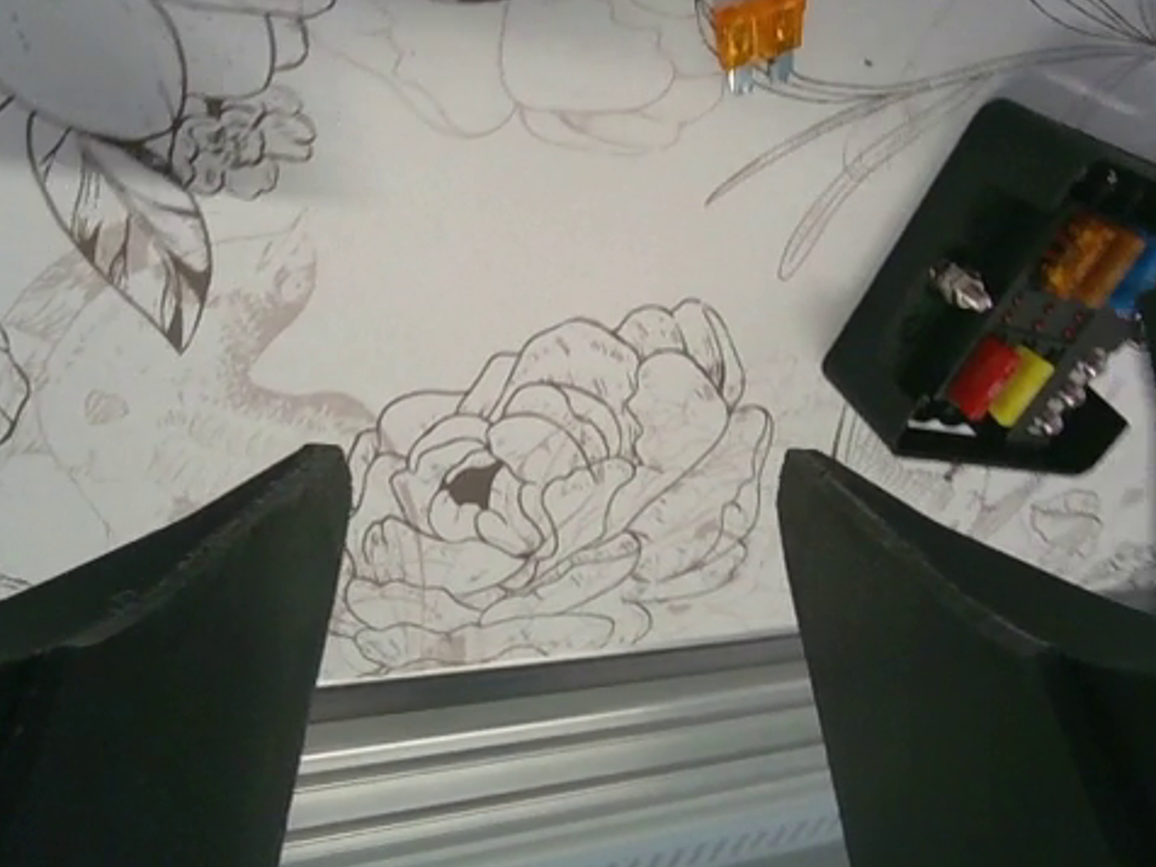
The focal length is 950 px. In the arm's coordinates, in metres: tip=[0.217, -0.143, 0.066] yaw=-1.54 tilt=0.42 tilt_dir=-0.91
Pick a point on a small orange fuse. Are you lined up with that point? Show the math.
Small orange fuse: pixel (756, 25)
Going straight down, the gripper lands at: (436, 265)
Offset right in the image ~ 0.067 m
Offset up in the image ~ 0.043 m
Image right, in the arm's axes = (cos(yaw), sin(yaw)) = (cos(-1.54), sin(-1.54)) = (0.031, -1.000)
Image up, in the arm's axes = (-sin(yaw), cos(yaw)) = (1.000, 0.031)
Move = offset right * image right + offset up * image up = 0.067 * (0.031, -1.000) + 0.043 * (1.000, 0.031) = (0.045, -0.066) m
Target = tip + move = (0.217, -0.143) + (0.045, -0.066) = (0.262, -0.209) m
Length of the move = sqrt(0.045**2 + (-0.066)**2) = 0.080 m
Lined up (within 0.02 m)? 0.080 >= 0.02, so no
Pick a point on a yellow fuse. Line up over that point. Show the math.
Yellow fuse: pixel (1033, 377)
Going straight down, the gripper lands at: (436, 265)
Offset right in the image ~ 0.143 m
Offset up in the image ~ -0.045 m
Image right, in the arm's axes = (cos(yaw), sin(yaw)) = (cos(-1.54), sin(-1.54)) = (0.031, -1.000)
Image up, in the arm's axes = (-sin(yaw), cos(yaw)) = (1.000, 0.031)
Move = offset right * image right + offset up * image up = 0.143 * (0.031, -1.000) + (-0.045) * (1.000, 0.031) = (-0.041, -0.144) m
Target = tip + move = (0.217, -0.143) + (-0.041, -0.144) = (0.176, -0.287) m
Length of the move = sqrt((-0.041)**2 + (-0.144)**2) = 0.150 m
Lined up before moving (within 0.02 m)? 0.150 >= 0.02, so no
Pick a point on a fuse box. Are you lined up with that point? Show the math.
Fuse box: pixel (984, 333)
Going straight down, the gripper lands at: (436, 265)
Offset right in the image ~ 0.128 m
Offset up in the image ~ -0.032 m
Image right, in the arm's axes = (cos(yaw), sin(yaw)) = (cos(-1.54), sin(-1.54)) = (0.031, -1.000)
Image up, in the arm's axes = (-sin(yaw), cos(yaw)) = (1.000, 0.031)
Move = offset right * image right + offset up * image up = 0.128 * (0.031, -1.000) + (-0.032) * (1.000, 0.031) = (-0.028, -0.129) m
Target = tip + move = (0.217, -0.143) + (-0.028, -0.129) = (0.189, -0.272) m
Length of the move = sqrt((-0.028)**2 + (-0.129)**2) = 0.132 m
Lined up (within 0.02 m)? 0.132 >= 0.02, so no
